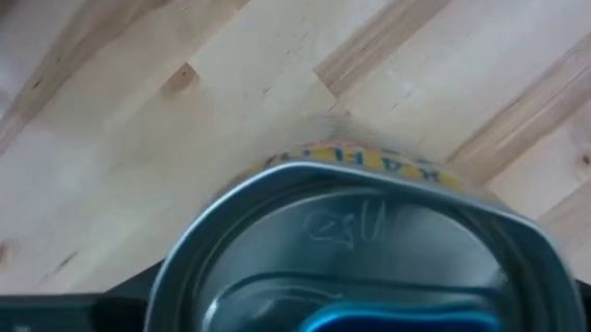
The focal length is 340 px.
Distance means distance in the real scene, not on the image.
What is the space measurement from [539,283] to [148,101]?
0.564 feet

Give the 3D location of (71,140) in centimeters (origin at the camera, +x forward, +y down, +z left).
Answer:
(17.9, -1.3, 11.6)

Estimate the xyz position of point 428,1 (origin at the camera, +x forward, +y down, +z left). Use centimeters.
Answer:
(15.5, -7.7, -6.2)

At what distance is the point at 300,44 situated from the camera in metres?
0.163

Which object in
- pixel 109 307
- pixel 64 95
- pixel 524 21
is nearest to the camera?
pixel 109 307

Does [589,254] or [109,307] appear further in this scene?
[589,254]

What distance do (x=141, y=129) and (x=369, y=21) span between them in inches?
4.91

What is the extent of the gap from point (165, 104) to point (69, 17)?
0.063 metres

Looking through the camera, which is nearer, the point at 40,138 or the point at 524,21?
the point at 524,21

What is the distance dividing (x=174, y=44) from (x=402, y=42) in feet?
0.361

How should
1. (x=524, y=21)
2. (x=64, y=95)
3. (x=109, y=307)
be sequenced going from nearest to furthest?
(x=109, y=307), (x=524, y=21), (x=64, y=95)

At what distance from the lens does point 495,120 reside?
0.161 m

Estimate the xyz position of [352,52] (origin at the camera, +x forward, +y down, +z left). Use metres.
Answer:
(0.161, -0.054, -0.027)

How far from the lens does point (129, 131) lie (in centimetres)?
17.6

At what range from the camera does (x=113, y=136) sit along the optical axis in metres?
0.177

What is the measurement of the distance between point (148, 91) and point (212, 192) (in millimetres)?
60

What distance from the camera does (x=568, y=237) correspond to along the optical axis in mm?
167

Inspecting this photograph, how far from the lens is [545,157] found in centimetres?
16.2

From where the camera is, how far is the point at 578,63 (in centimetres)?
15.4

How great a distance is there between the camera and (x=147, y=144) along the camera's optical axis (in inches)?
6.93

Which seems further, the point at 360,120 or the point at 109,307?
the point at 360,120

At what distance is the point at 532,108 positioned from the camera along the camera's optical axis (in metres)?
0.159

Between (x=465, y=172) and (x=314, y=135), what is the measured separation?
7.7 centimetres
